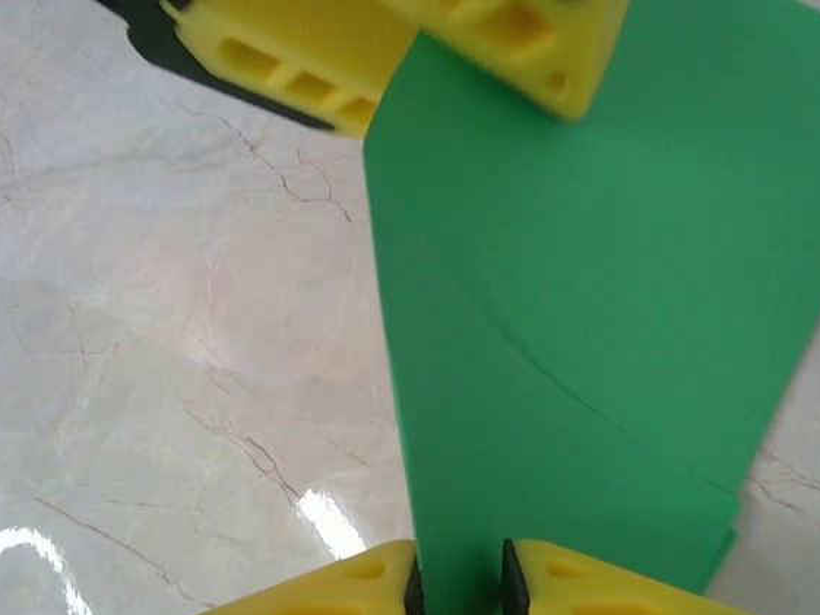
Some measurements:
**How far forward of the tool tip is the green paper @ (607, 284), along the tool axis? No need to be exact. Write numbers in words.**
Four centimetres.

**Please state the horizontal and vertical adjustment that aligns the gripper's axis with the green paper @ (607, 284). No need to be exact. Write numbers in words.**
Three centimetres to the right and three centimetres up.

